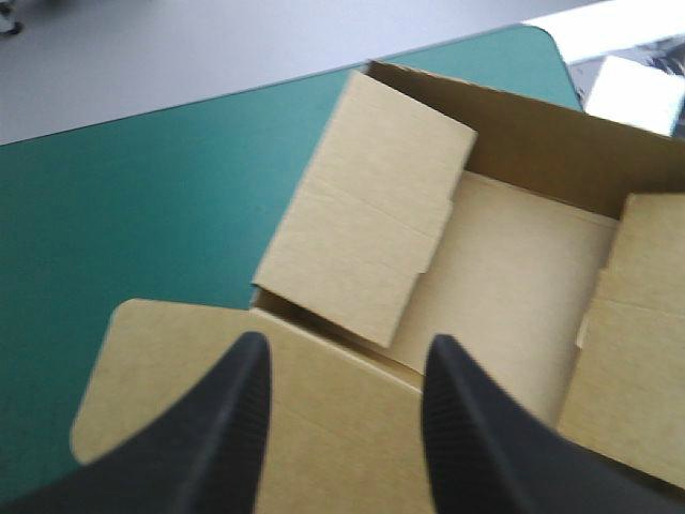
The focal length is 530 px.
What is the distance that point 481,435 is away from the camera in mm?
80

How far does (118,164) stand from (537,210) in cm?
42.1

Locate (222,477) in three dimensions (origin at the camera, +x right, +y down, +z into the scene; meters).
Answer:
(-0.017, 0.036, 0.078)

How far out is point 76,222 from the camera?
540 millimetres

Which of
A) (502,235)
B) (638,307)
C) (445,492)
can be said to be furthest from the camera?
(502,235)

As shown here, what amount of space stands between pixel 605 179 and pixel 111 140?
48.3 cm

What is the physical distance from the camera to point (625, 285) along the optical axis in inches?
14.08

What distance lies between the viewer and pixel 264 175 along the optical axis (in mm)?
523

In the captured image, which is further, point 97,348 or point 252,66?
point 252,66

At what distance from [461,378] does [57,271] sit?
51.8 cm

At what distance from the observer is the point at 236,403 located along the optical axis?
0.290 ft

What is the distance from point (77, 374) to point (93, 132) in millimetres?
265

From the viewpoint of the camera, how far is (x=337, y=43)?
621mm

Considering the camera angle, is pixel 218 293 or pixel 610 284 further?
pixel 218 293

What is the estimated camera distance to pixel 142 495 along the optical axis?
62mm

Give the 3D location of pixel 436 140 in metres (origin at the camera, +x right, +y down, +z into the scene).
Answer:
(0.068, -0.065, 0.376)

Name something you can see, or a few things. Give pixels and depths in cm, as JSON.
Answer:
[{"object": "tray floor", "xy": [503, 278], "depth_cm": 43.7}]

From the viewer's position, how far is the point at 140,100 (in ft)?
2.10
